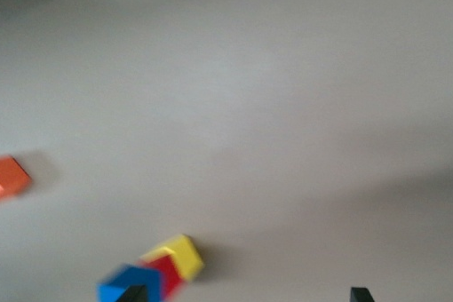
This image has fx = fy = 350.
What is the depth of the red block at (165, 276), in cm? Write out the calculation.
Real span ~ 5.1 cm
Endpoints: (154, 259), (176, 292)
Apparent span = sqrt((176 - 154)**2 + (292 - 259)**2) = 40 px
Distance from the camera = focal length * real span / apparent span = 350 * 5.1 / 40 = 44.6 cm
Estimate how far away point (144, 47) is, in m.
0.451
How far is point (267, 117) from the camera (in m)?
0.440
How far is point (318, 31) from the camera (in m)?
0.406
